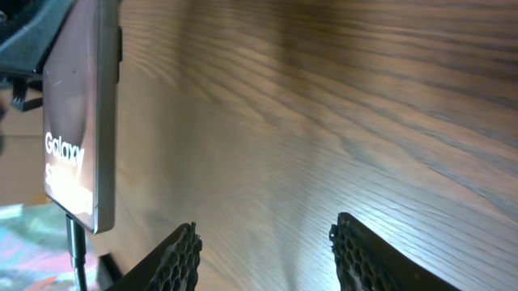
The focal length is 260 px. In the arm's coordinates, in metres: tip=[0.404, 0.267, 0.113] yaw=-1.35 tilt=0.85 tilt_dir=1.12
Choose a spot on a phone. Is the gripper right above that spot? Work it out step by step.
Phone: pixel (82, 64)
Going straight down, the gripper lands at: (371, 201)
Offset right in the picture ≈ -0.064 m
Offset up in the picture ≈ 0.070 m
Picture right, in the arm's axes = (cos(yaw), sin(yaw)) = (cos(-1.35), sin(-1.35)) = (0.219, -0.976)
Picture up, in the arm's axes = (-sin(yaw), cos(yaw)) = (0.976, 0.219)
Move = offset right * picture right + offset up * picture up = -0.064 * (0.219, -0.976) + 0.070 * (0.976, 0.219) = (0.054, 0.078) m
New position = tip + move = (0.404, 0.267) + (0.054, 0.078) = (0.458, 0.345) m
Distance to move = sqrt(0.054^2 + 0.078^2) = 0.095 m
Lined up (within 0.02 m)? 0.095 >= 0.02, so no
